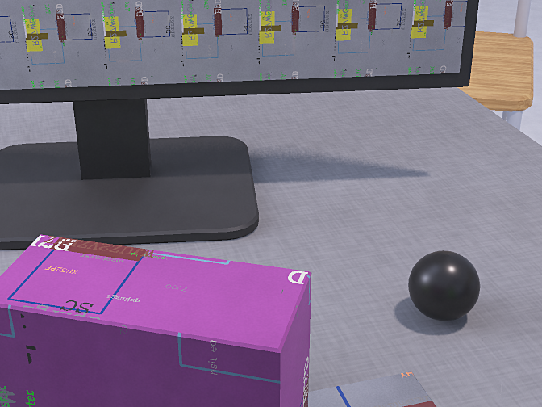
How far does the camera sit from the point at column 280, row 325? Tell me briefly.

24.0 cm or so.

Give an estimate of the distance between the monitor near column 132, row 69 and the ball near column 444, row 285. Tell me briefly.

Approximately 28.2 cm.

How much is the distance from the point at column 354, row 288 to the point at column 22, row 85? Answer in a sentence.

They're about 28.7 cm apart.

please estimate depth for the ball near column 444, row 285
Tell me briefly.

Roughly 50.5 cm.

If I'm looking through this camera, how far away is the monitor near column 132, row 69? Tell me briefly.

63.1 cm from the camera.

The point at column 77, row 320 closer than the point at column 354, row 288? (Y/N)

Y

How far is the point at column 136, row 114 from me, looking through this camera? Tell me briefly.

65.8 cm from the camera.

